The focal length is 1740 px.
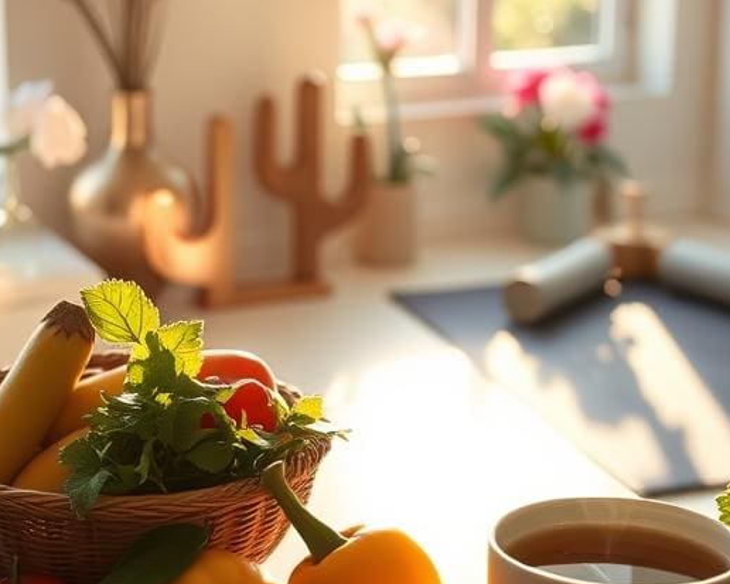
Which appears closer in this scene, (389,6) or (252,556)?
(252,556)

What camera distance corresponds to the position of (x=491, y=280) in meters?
3.45

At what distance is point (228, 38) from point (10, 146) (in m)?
0.63

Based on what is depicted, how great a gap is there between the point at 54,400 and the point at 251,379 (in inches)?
5.1

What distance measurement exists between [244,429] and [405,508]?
407 mm

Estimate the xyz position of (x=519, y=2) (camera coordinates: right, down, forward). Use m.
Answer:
(0.35, -0.66, 3.96)

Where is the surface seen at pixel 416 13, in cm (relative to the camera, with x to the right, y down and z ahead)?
(11, -62, 387)

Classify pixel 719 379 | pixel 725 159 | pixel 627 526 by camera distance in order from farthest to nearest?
pixel 725 159 > pixel 719 379 > pixel 627 526

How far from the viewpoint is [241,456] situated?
1.07 meters

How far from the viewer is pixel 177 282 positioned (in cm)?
317

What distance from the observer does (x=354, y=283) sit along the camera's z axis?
3.43m

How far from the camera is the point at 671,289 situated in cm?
335

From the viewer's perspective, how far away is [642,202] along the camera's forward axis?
3.43 metres

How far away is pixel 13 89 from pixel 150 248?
1.32ft

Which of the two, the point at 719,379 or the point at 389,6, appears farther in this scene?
the point at 389,6

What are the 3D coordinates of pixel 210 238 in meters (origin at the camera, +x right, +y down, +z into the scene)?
(-0.28, -0.10, 3.18)

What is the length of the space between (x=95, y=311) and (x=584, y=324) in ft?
7.05

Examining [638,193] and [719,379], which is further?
[638,193]

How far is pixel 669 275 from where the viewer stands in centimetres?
332

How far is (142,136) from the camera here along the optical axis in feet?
10.2

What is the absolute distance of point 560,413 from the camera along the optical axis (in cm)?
268

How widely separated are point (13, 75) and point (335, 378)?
36.3 inches

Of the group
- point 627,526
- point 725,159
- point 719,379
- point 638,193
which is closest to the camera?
point 627,526
